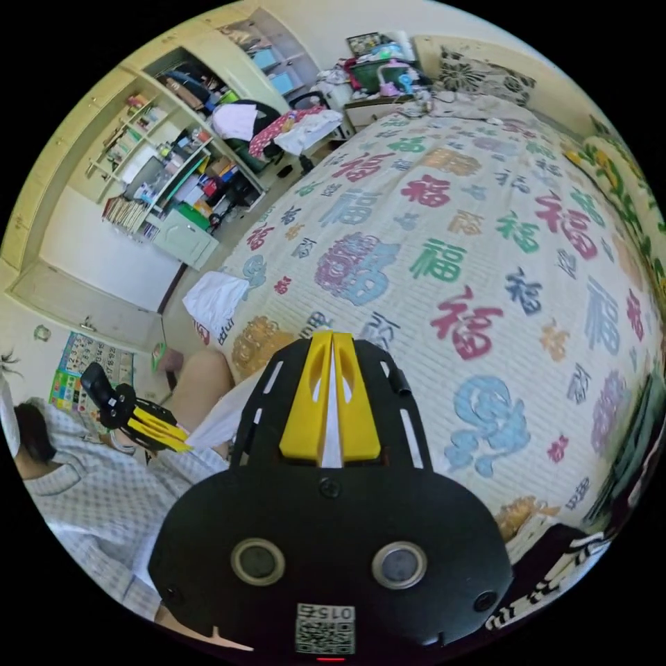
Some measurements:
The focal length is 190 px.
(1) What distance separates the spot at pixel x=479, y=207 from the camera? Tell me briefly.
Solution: Around 10.0 inches.
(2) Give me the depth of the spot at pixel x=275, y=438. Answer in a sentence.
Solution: It's roughly 2.4 inches from the lens.
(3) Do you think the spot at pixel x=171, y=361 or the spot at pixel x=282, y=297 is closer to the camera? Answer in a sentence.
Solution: That's the spot at pixel x=282, y=297.
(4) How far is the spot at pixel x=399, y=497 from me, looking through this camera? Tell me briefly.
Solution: 1.6 inches, roughly.
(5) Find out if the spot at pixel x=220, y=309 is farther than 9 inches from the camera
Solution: yes
